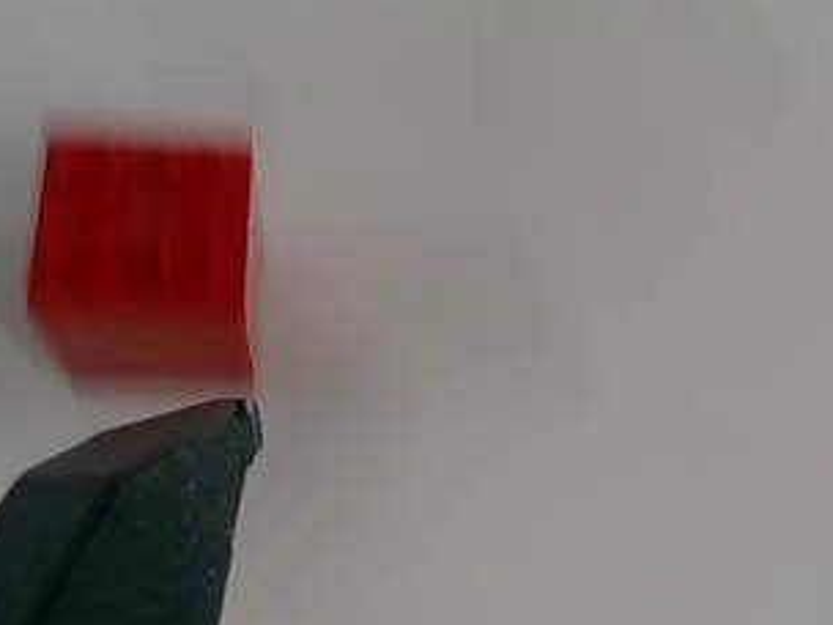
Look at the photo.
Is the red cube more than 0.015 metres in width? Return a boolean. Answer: True
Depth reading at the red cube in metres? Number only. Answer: 0.173
